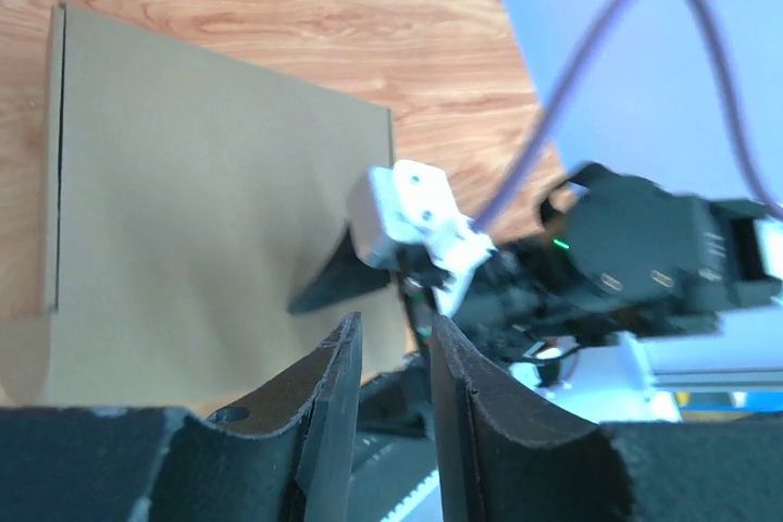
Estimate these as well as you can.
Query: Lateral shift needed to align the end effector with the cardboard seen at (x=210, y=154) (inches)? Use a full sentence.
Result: The lateral offset of the cardboard seen at (x=210, y=154) from the gripper fingertips is 5.0 in left.
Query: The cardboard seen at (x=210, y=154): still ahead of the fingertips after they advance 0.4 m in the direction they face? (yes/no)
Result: No.
